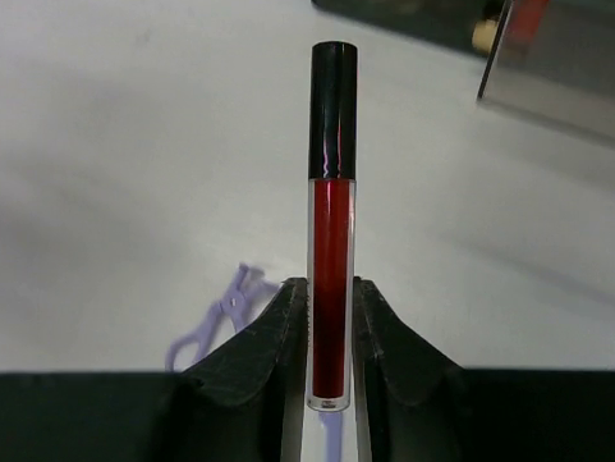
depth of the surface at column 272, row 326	4 inches.
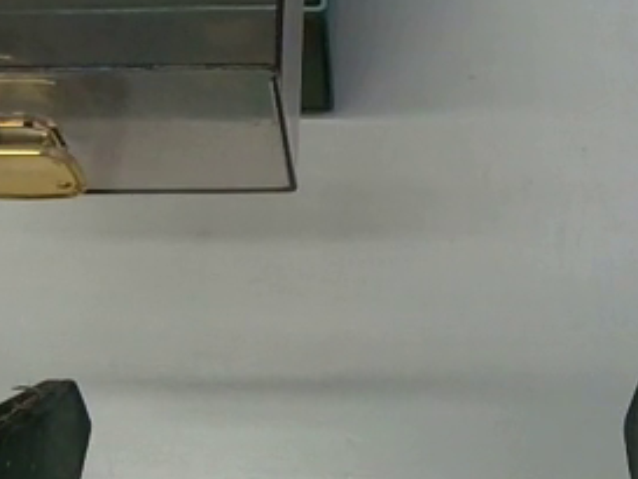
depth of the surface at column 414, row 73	20 inches.
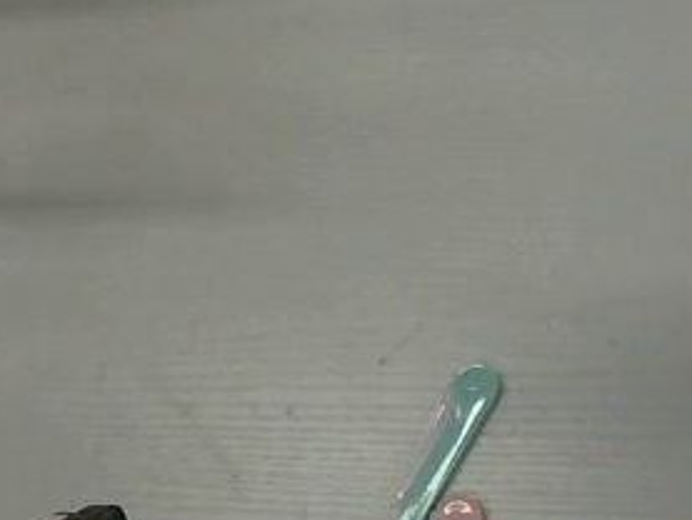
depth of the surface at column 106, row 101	15 inches.
